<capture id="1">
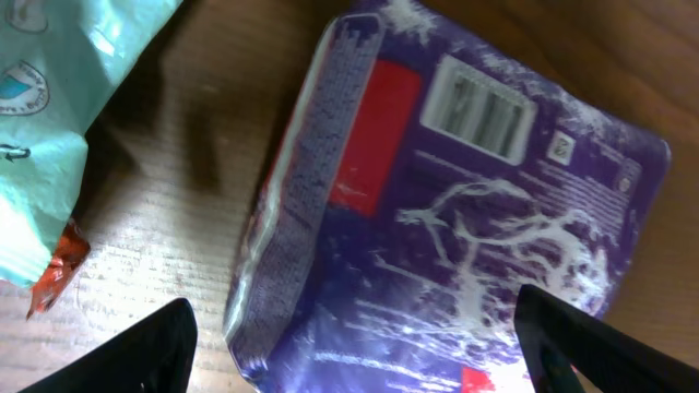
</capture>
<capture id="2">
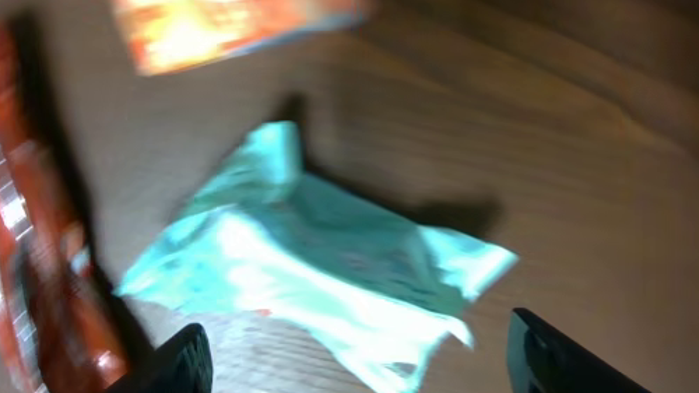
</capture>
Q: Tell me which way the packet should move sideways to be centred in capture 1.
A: left
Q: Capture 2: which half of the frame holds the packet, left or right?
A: left
